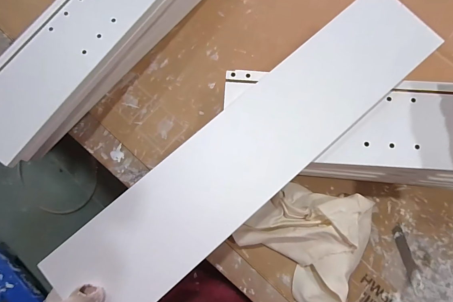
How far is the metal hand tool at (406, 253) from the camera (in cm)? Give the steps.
Edge pixels: (397, 224), (417, 289)
True size across the line of sight: about 10.2 cm
Apparent size = sqrt((417 - 397)^2 + (289 - 224)^2) = 68 px
Focal length: about 280 px
Distance = focal length * true size / apparent size = 280 * 10.2 / 68 = 42.0 cm
